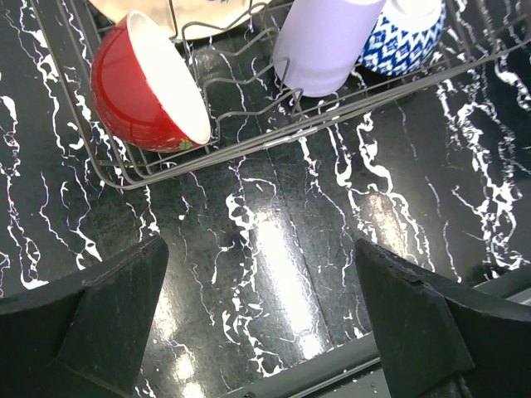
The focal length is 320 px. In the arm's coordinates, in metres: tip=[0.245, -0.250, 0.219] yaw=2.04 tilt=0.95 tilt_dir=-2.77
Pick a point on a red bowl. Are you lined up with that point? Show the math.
Red bowl: pixel (137, 91)
Spot straight below the gripper: (236, 234)
Error right in the picture ≈ -0.080 m
Error up in the picture ≈ 0.102 m
Picture right, in the arm's axes = (cos(yaw), sin(yaw)) = (cos(2.04), sin(2.04)) = (-0.452, 0.892)
Picture up, in the arm's axes = (-sin(yaw), cos(yaw)) = (-0.892, -0.452)
Move = error right × picture right + error up × picture up = -0.080 × (-0.452, 0.892) + 0.102 × (-0.892, -0.452) = (-0.055, -0.117) m
New position = tip + move = (0.245, -0.250) + (-0.055, -0.117) = (0.190, -0.367) m
Length of the move = √((-0.055)² + (-0.117)²) = 0.129 m
Lined up (within 0.02 m)? 0.129 ≥ 0.02, so no
